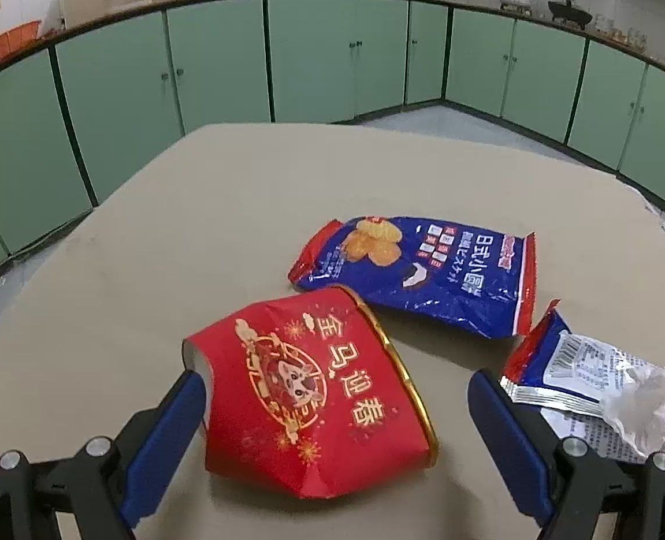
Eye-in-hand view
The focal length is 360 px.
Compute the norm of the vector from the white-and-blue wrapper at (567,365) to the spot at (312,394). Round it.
12 cm.
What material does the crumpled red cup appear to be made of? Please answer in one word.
Paper
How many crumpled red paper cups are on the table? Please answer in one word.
One
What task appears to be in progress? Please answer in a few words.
Picking up litter from a table
